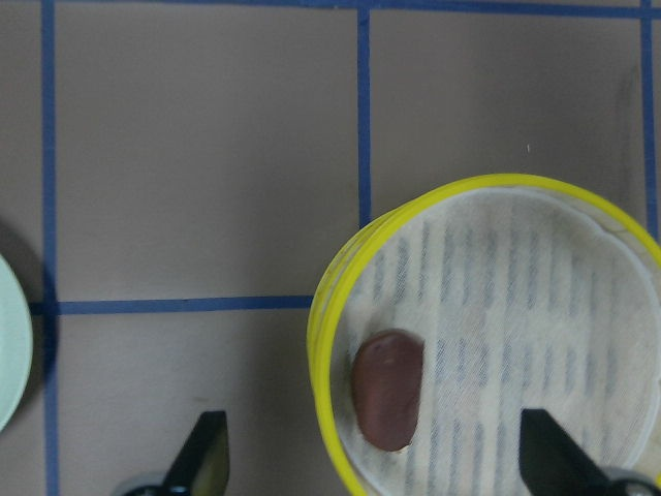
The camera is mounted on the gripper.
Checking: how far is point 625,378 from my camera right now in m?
0.305 m
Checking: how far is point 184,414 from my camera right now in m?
0.368 m
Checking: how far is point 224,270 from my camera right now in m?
0.373 m
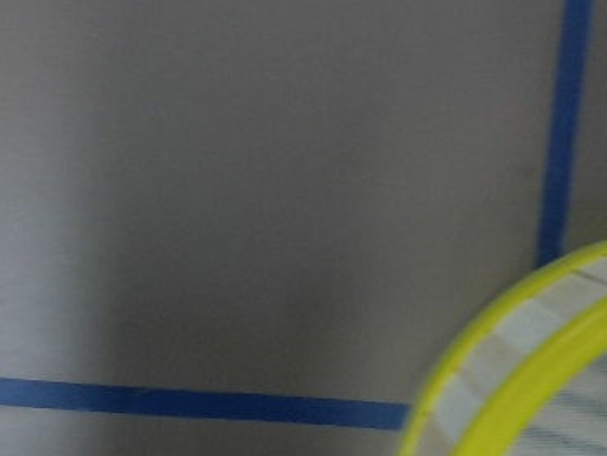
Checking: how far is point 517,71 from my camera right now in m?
0.265 m
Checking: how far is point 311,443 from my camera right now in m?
0.272 m
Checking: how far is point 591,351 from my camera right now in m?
0.209 m
